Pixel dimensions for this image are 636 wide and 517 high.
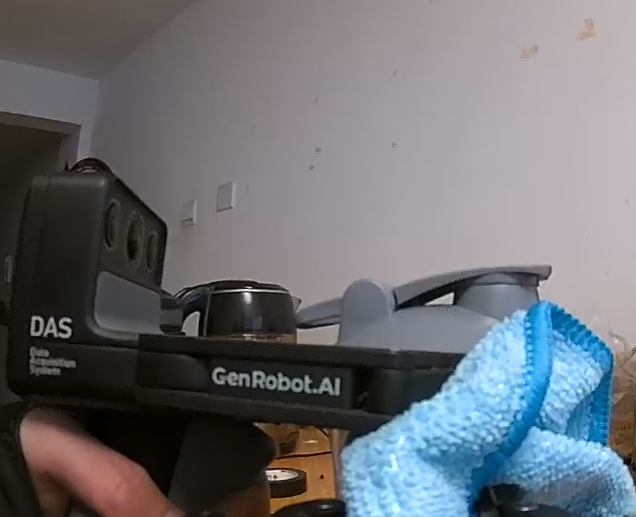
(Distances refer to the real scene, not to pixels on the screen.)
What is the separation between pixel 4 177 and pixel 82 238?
4.075m

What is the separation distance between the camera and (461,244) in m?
1.174

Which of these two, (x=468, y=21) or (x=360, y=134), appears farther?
(x=360, y=134)

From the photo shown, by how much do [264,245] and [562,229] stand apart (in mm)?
889

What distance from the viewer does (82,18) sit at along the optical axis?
2.225 metres

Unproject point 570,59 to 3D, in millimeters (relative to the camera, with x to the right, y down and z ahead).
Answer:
(511, -444, 1038)

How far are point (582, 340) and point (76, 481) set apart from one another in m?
0.159

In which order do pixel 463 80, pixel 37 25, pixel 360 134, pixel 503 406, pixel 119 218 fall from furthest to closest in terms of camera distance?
pixel 37 25
pixel 360 134
pixel 463 80
pixel 119 218
pixel 503 406

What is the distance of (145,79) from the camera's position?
94.49 inches

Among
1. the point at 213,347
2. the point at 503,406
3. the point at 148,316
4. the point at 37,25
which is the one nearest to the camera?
the point at 503,406

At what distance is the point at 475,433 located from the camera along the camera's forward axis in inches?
3.44

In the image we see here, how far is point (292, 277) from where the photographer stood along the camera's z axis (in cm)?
153.1

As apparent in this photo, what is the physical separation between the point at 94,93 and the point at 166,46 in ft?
2.377

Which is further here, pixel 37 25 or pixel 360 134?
pixel 37 25

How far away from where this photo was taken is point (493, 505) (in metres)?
0.091

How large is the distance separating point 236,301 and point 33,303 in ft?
2.266

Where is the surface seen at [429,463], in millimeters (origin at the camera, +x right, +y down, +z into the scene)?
(19, 35, 88)

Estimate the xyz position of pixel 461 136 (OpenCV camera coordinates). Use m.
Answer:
(0.315, -0.285, 1.210)

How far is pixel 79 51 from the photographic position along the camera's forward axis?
2.492m

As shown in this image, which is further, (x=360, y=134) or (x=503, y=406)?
(x=360, y=134)

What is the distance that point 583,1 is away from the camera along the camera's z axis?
1.025 meters

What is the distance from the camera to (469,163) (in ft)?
3.888

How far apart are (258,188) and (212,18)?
0.873 meters
